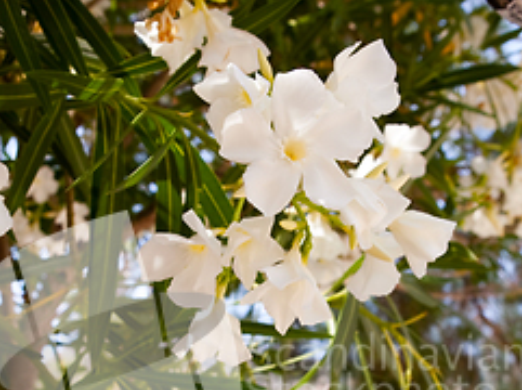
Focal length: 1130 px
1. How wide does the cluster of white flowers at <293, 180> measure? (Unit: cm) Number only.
14.9
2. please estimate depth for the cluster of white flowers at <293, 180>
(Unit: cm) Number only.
46.5
